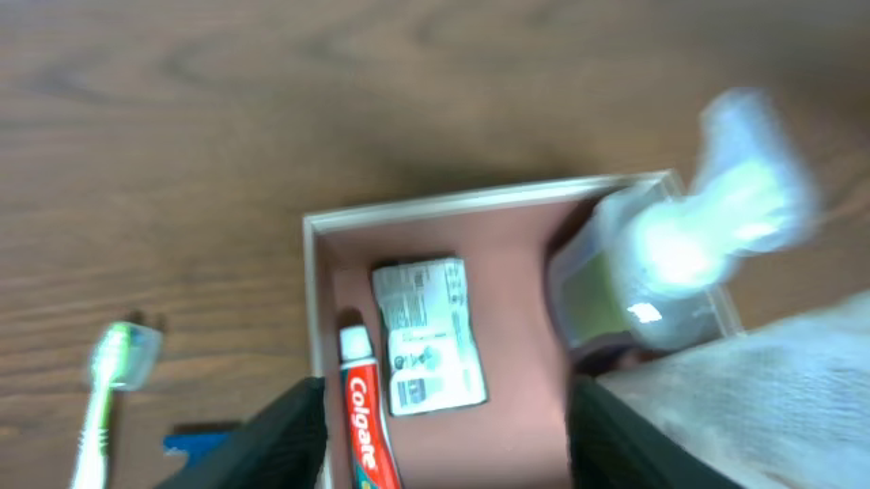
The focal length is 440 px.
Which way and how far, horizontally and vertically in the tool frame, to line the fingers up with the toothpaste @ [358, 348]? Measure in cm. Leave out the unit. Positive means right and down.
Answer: -4.5, 9.1
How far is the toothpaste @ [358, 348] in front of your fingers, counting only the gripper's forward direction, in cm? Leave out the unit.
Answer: 12.9
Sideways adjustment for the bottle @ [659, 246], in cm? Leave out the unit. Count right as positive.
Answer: 9.2
